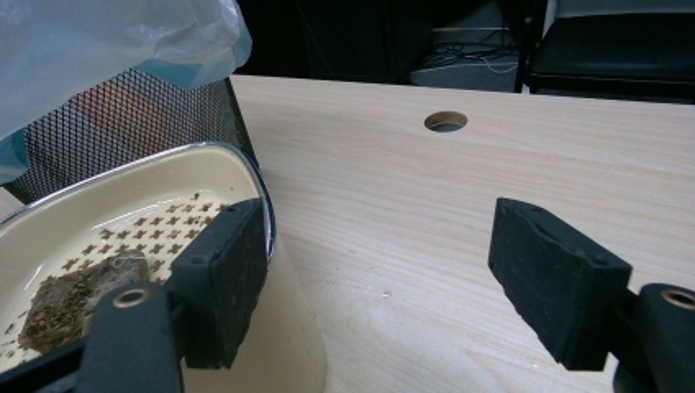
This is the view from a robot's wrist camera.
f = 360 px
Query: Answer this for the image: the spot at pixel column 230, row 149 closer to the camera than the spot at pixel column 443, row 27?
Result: Yes.
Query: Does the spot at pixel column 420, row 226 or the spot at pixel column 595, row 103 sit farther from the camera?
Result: The spot at pixel column 595, row 103.
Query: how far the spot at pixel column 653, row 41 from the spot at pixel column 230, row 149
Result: 116.4 cm.
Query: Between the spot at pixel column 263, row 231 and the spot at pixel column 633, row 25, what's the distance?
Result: 132.9 cm.
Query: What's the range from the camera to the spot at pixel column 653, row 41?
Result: 90.4 cm.
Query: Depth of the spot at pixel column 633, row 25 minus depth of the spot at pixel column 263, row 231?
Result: 90.7 cm.
